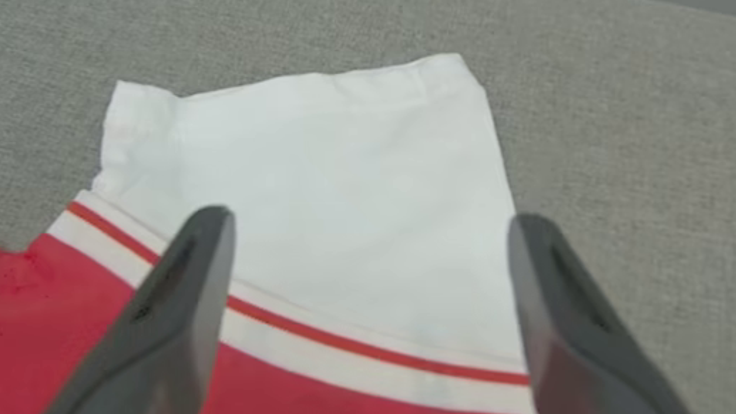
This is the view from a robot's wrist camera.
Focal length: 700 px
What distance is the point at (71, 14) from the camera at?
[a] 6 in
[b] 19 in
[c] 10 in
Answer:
[c] 10 in
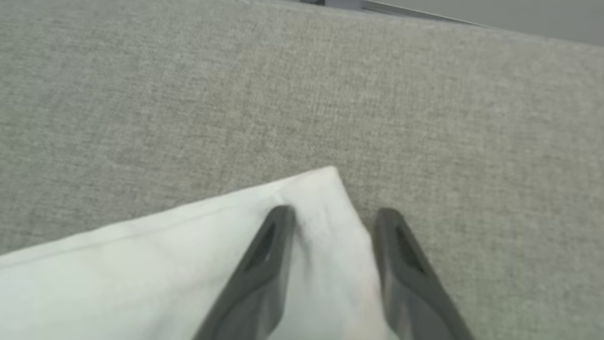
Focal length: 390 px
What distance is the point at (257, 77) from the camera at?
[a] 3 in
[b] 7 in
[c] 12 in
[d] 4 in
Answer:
[d] 4 in
